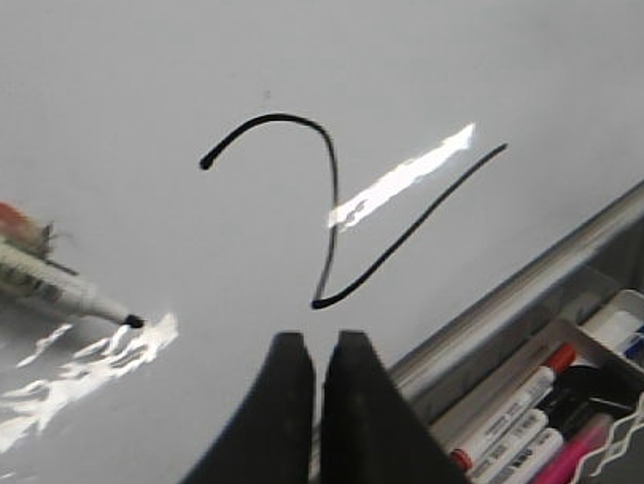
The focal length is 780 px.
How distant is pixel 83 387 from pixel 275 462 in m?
0.239

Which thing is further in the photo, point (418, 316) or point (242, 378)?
point (418, 316)

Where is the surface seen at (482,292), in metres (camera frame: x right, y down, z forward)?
(0.084, 0.026, 0.416)

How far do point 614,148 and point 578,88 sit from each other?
1.80 inches

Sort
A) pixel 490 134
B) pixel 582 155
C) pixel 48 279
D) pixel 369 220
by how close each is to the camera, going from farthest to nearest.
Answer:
1. pixel 582 155
2. pixel 490 134
3. pixel 369 220
4. pixel 48 279

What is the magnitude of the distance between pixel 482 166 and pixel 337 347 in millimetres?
339

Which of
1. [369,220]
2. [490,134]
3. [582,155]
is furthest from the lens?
[582,155]

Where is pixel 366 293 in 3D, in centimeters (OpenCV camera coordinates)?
(2.1, 2.4, 37.5)

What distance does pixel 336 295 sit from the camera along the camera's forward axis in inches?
14.41

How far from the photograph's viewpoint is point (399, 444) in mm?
85

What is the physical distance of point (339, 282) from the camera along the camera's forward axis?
36.8cm

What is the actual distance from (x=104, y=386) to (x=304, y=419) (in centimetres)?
23.3

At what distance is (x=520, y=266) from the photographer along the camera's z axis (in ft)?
1.427

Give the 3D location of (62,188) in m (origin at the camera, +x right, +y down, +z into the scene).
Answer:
(-0.103, -0.021, 0.310)

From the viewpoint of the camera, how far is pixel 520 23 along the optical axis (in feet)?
1.543

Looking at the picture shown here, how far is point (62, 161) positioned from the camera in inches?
12.29

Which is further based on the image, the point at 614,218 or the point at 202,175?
the point at 614,218

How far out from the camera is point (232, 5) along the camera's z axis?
36.4 centimetres

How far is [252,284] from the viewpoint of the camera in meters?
0.345

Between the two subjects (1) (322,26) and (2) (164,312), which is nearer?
(2) (164,312)

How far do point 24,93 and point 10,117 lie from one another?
0.038 feet

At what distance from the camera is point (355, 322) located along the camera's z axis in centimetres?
36.9

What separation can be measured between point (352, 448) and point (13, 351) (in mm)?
235
